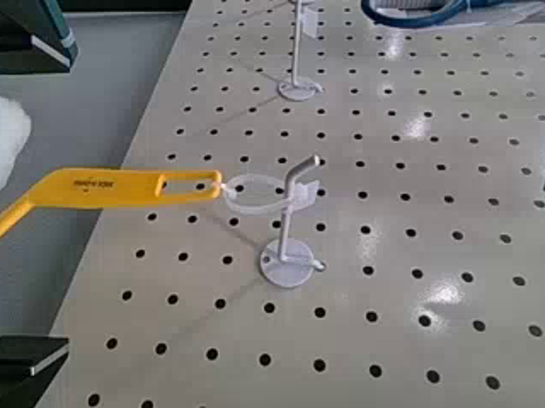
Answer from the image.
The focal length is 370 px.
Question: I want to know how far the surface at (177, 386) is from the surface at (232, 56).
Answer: 30cm.

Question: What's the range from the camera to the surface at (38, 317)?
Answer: 25cm.

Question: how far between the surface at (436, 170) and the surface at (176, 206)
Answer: 19cm.

